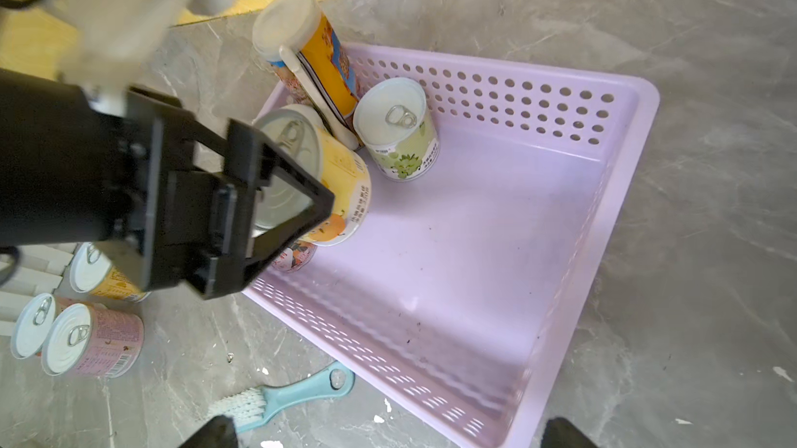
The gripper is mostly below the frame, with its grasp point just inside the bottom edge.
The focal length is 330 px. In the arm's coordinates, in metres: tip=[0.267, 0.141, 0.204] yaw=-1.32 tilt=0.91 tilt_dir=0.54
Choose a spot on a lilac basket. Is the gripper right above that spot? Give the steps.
Lilac basket: at (445, 299)
Where the gripper would land: (452, 412)
Offset right in the image ≈ -0.010 m
Offset up in the image ≈ 0.085 m
Image right, in the arm's axes = (cos(yaw), sin(yaw)) = (cos(-1.32), sin(-1.32)) = (0.248, -0.969)
Image up, in the arm's axes = (-sin(yaw), cos(yaw)) = (0.969, 0.248)
Move = offset right × image right + offset up × image up = -0.010 × (0.248, -0.969) + 0.085 × (0.969, 0.248) = (0.080, 0.031) m
Goal = tip + move = (0.267, 0.141) + (0.080, 0.031) = (0.347, 0.172) m
Length of the move = √(0.080² + 0.031²) = 0.086 m
Lined up (within 0.02 m)? 0.086 ≥ 0.02, so no
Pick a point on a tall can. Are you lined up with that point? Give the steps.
Tall can: at (396, 132)
Where the gripper would land: (452, 412)
Offset right in the image ≈ -0.037 m
Offset up in the image ≈ 0.222 m
Image right, in the arm's axes = (cos(yaw), sin(yaw)) = (cos(-1.32), sin(-1.32)) = (0.248, -0.969)
Image up, in the arm's axes = (-sin(yaw), cos(yaw)) = (0.969, 0.248)
Move = offset right × image right + offset up × image up = -0.037 × (0.248, -0.969) + 0.222 × (0.969, 0.248) = (0.206, 0.091) m
Goal = tip + move = (0.267, 0.141) + (0.206, 0.091) = (0.473, 0.232) m
Length of the move = √(0.206² + 0.091²) = 0.225 m
Lined up (within 0.02 m)? 0.225 ≥ 0.02, so no
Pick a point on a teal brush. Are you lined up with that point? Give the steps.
Teal brush: at (260, 402)
Where the gripper would land: (452, 412)
Offset right in the image ≈ -0.197 m
Offset up in the image ≈ 0.001 m
Image right, in the arm's axes = (cos(yaw), sin(yaw)) = (cos(-1.32), sin(-1.32)) = (0.248, -0.969)
Image up, in the arm's axes = (-sin(yaw), cos(yaw)) = (0.969, 0.248)
Move = offset right × image right + offset up × image up = -0.197 × (0.248, -0.969) + 0.001 × (0.969, 0.248) = (-0.048, 0.191) m
Goal = tip + move = (0.267, 0.141) + (-0.048, 0.191) = (0.219, 0.332) m
Length of the move = √((-0.048)² + 0.191²) = 0.197 m
Lined up (within 0.02 m)? 0.197 ≥ 0.02, so no
